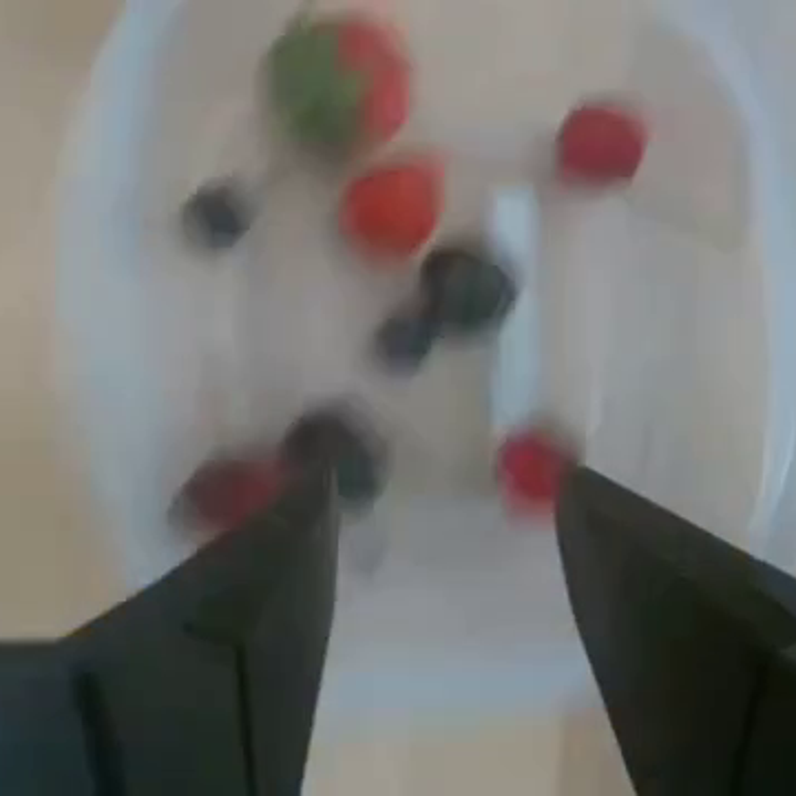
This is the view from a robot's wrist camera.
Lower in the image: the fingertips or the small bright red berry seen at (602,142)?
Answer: the fingertips
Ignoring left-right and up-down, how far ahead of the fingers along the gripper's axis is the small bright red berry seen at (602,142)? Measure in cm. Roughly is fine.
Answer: 11 cm
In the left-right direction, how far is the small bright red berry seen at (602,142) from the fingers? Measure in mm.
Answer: right by 49 mm
